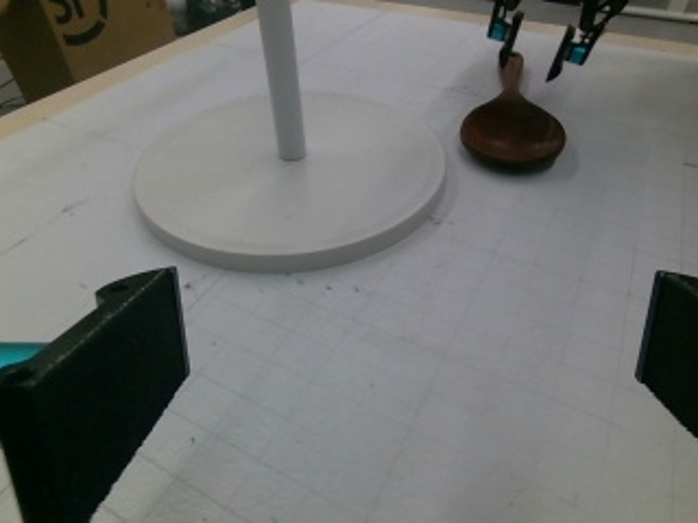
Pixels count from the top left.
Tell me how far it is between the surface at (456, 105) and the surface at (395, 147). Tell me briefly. Roughly 10.9 cm in a straight line.
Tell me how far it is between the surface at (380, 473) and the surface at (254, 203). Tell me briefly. Roughly 17.1 cm in a straight line.
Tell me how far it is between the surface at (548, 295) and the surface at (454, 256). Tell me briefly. Roughly 5.3 cm in a straight line.
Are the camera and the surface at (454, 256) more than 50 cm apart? no
